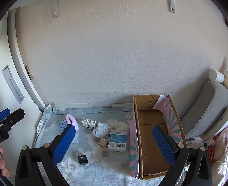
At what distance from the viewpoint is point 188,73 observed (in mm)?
255

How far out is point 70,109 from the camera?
17.49 inches

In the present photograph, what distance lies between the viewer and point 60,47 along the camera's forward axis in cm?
26.1

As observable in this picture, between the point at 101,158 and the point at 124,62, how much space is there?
34.4 centimetres

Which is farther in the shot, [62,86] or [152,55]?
[62,86]

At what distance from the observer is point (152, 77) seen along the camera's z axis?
30.1 centimetres

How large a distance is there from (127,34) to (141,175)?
38.1 cm

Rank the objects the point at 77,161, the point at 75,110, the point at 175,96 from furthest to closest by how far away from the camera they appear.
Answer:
the point at 75,110 → the point at 175,96 → the point at 77,161

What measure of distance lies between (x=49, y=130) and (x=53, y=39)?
1.338 ft

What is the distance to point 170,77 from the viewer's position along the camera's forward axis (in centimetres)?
28.5

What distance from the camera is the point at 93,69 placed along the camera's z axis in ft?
1.030

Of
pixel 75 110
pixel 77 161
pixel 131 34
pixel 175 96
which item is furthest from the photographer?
pixel 75 110

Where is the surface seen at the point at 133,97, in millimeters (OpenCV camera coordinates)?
(81, 18, 374)

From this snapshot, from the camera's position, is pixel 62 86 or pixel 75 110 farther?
pixel 75 110

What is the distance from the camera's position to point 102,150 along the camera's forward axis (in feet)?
0.969

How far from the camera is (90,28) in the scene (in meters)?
0.219

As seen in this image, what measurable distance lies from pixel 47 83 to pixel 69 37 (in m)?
0.266

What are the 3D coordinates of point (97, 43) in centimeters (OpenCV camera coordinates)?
(-4.9, -15.1, 25.1)

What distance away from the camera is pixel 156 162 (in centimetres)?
23.4

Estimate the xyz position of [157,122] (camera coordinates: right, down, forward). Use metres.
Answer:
(0.199, 0.131, 0.366)

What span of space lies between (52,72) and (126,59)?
1.018 feet

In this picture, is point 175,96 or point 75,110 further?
point 75,110

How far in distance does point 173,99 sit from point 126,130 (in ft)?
0.815
